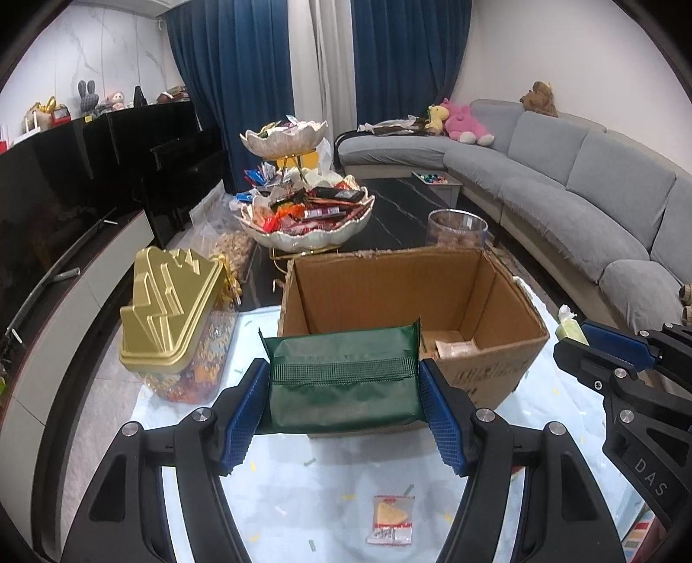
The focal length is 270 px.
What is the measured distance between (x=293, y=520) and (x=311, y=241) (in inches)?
16.07

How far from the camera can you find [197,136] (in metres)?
1.626

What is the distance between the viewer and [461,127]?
1782 mm

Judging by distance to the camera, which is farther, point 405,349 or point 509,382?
point 509,382

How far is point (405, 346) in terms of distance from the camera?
11.5 centimetres

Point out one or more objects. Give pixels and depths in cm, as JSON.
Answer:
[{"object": "counter", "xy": [303, 511], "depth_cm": 20.9}, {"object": "dark green foil packet", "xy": [344, 381], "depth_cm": 10.7}, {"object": "yellow wedge snack", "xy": [392, 518], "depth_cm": 19.2}]

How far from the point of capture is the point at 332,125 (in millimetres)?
2162

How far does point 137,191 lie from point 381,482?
1.800m

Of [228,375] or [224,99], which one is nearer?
[228,375]

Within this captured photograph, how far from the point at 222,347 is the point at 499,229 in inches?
57.06

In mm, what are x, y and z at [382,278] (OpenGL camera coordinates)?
(47, 18, -309)

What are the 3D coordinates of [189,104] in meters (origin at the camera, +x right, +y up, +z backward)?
(-1.497, 1.846, -1.771)

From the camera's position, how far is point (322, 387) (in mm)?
106

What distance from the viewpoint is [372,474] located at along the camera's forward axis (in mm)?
239

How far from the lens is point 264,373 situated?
0.106 meters

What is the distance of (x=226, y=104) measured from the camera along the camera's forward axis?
1.827 meters

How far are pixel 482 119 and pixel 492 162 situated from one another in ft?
3.452

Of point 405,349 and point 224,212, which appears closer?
point 405,349
